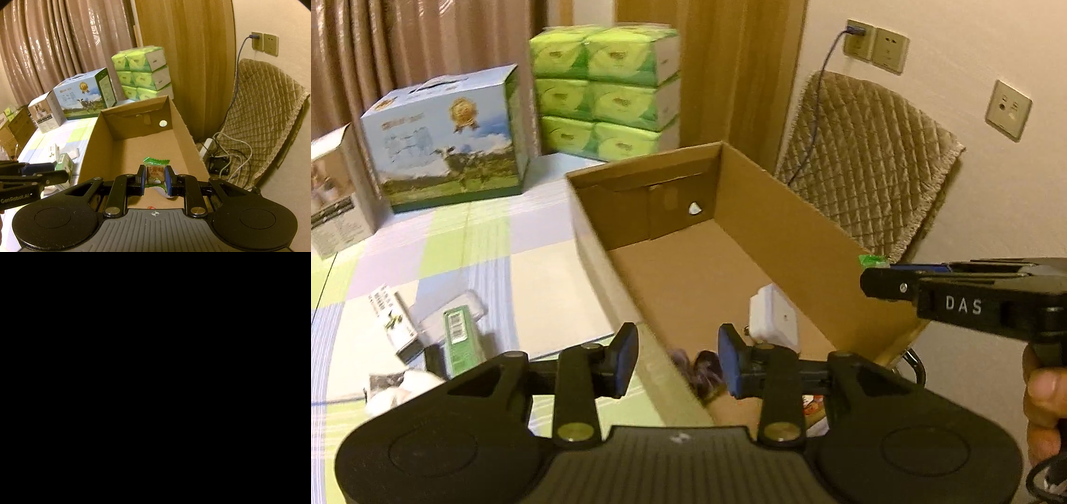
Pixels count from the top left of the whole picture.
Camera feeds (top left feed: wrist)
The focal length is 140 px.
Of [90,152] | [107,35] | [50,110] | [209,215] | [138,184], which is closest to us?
[209,215]

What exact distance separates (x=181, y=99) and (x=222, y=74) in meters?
0.281

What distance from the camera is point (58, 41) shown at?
1.032m

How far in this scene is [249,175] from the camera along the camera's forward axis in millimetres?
578

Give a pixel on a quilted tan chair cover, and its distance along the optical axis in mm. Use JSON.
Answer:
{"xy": [262, 116], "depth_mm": 488}

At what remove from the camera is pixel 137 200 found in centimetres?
31.5

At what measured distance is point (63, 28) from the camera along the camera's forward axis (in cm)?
95.8

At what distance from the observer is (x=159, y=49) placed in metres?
0.484

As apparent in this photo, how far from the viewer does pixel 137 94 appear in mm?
664

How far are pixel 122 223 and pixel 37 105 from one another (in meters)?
0.787

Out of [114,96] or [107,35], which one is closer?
[114,96]

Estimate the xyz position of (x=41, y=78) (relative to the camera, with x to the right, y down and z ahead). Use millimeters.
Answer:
(-1314, -647, 1213)

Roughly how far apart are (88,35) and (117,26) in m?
0.312

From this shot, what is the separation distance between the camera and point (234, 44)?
0.597 metres

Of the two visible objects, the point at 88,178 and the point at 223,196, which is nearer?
the point at 223,196

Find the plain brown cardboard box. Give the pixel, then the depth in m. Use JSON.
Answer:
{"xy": [134, 147], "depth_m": 0.456}

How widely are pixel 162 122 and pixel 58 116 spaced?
22.94 inches

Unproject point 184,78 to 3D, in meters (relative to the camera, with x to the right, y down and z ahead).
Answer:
(0.149, -0.288, 0.703)

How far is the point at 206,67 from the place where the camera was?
2.234 feet
